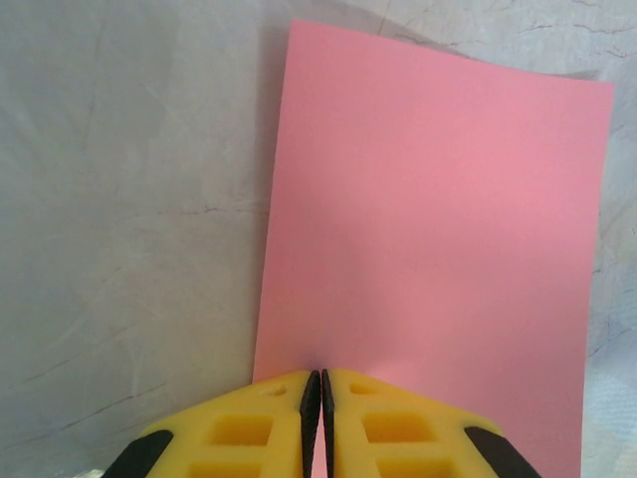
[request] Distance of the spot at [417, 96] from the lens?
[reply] 77 mm
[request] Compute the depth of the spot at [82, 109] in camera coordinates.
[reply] 51 mm
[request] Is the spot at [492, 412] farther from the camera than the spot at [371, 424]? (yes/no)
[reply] Yes
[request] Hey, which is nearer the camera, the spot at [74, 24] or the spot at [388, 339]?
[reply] The spot at [74, 24]
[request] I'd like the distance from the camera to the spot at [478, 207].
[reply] 97 mm
